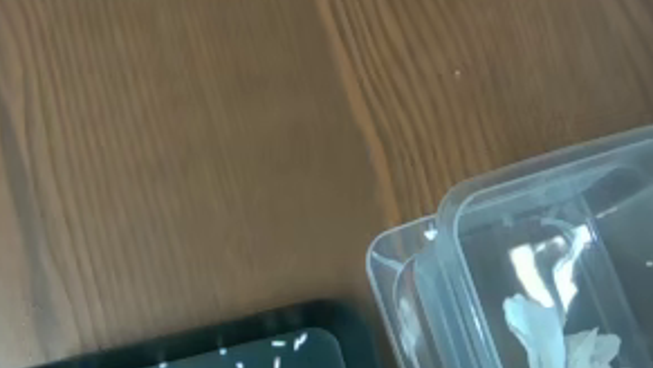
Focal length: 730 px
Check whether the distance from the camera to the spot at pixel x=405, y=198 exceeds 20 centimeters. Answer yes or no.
yes
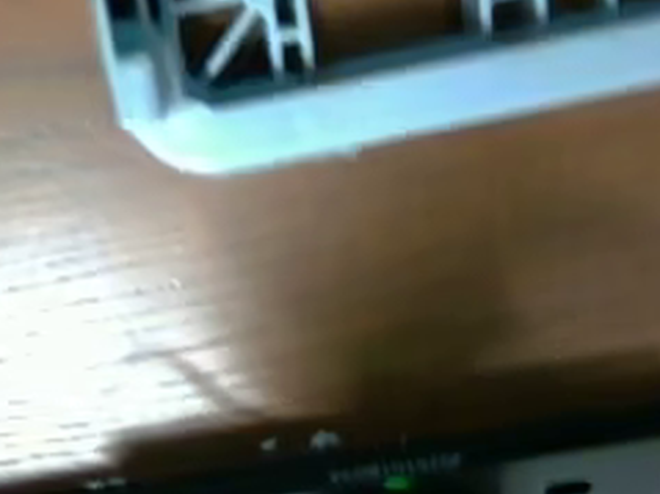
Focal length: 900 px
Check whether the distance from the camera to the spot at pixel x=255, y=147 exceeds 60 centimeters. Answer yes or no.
no
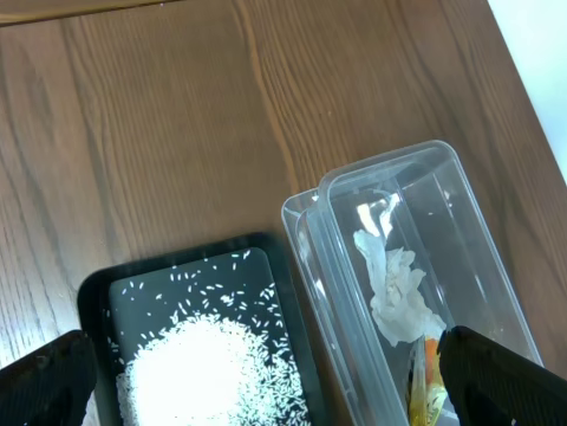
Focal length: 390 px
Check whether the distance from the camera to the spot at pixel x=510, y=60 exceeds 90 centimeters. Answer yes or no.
no
